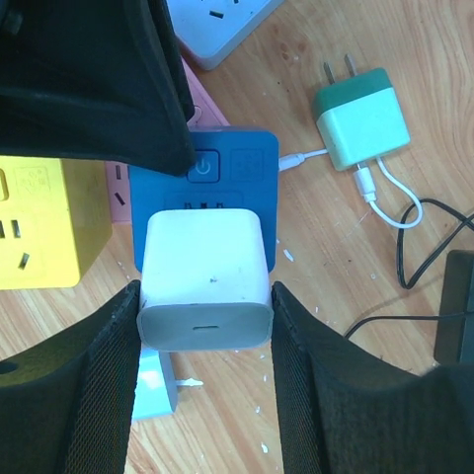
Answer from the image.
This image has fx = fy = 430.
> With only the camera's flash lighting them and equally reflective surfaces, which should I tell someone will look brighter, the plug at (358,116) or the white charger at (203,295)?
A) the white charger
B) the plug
A)
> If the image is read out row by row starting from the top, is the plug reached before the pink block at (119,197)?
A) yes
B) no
A)
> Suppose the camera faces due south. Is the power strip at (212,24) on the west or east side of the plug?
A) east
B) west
A)
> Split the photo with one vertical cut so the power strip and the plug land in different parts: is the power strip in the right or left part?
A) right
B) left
B)
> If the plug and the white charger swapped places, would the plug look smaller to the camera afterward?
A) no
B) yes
A)
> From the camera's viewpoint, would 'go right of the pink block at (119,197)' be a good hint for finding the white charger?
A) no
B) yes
B)
